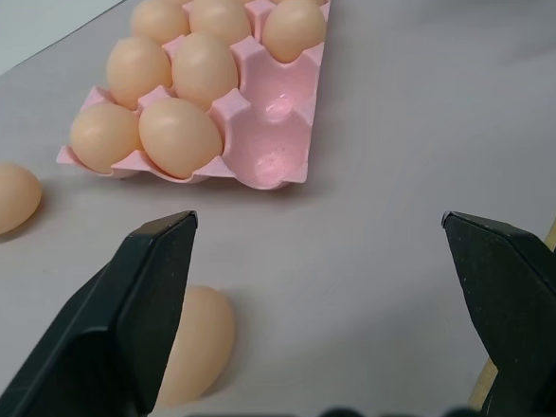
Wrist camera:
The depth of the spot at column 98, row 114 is 19.5 cm.
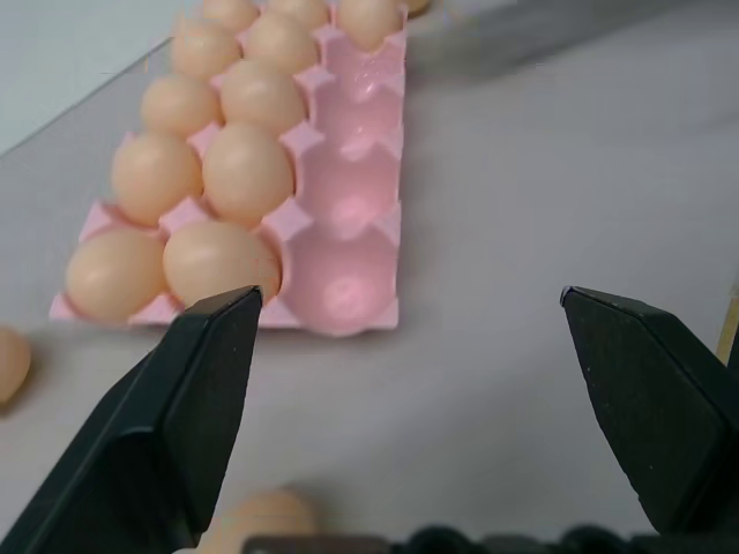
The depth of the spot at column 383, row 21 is 25.7 cm.
